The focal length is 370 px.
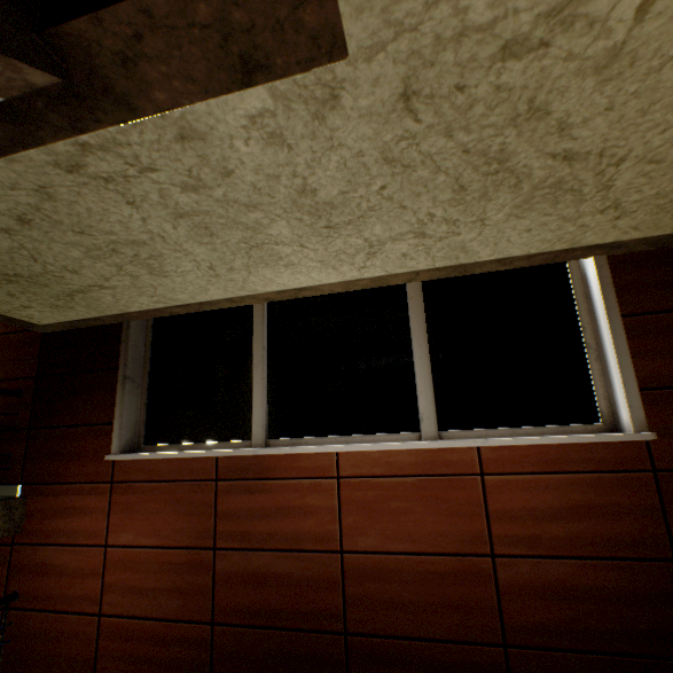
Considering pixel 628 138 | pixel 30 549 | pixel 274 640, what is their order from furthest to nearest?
pixel 30 549
pixel 274 640
pixel 628 138

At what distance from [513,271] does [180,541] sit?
3.39 metres

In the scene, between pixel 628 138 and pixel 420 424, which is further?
pixel 420 424

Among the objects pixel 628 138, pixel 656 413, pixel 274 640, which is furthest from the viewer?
pixel 274 640

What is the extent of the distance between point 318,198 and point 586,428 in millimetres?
2356

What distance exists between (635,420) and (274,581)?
8.77ft

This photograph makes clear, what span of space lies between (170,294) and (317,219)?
1.53 m

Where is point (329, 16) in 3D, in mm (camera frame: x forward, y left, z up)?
(1061, 20, 902)

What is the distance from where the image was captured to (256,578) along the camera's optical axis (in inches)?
104

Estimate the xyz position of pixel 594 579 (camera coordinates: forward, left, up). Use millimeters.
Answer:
(2199, -1560, -1474)

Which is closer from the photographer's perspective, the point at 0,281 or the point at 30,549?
the point at 0,281

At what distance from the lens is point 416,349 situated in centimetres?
291

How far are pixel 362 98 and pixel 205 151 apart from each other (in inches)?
26.1

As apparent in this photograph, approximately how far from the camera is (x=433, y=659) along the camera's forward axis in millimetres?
2279

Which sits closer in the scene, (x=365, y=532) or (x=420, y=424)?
(x=365, y=532)

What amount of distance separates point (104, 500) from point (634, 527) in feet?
12.8

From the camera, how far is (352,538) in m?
2.56

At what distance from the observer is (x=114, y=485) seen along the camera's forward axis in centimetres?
310

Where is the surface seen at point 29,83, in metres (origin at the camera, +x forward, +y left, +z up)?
(1.12, 0.93, 0.76)

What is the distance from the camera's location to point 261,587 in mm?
2619

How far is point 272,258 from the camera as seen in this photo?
2422 mm

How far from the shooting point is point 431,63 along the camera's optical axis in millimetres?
1211

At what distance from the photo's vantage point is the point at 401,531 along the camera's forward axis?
8.21 ft
